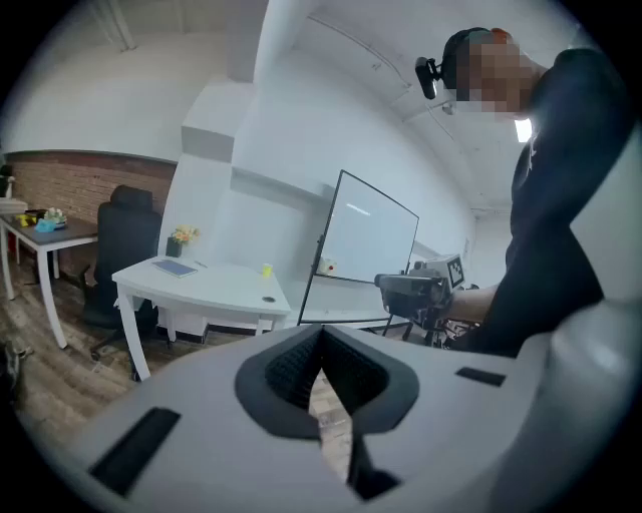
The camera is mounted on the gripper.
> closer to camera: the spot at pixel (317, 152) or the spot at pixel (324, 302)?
spot at pixel (317, 152)
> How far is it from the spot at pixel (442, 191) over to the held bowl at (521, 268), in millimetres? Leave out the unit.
not found
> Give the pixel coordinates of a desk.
(206, 285)
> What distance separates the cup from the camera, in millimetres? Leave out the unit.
1003
